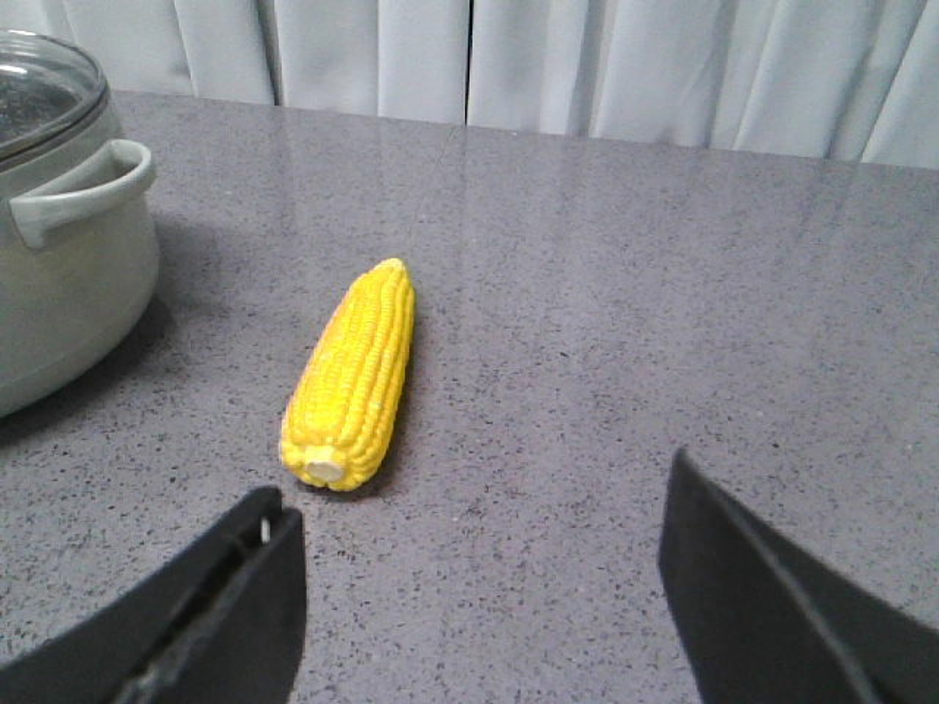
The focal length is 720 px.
### Measuring the gap starting at the gripper and ending at the yellow corn, which direction would the ruler point, from the camera's view, right or left?
left

### Suppose someone pokes the pot at (x=79, y=255) so it slides right in the picture; does it go away from the centre or toward the centre of the frame?
toward the centre

### To reach the pot at (x=79, y=255) from the image centre, should the gripper move towards or away from the image's left edge?
towards

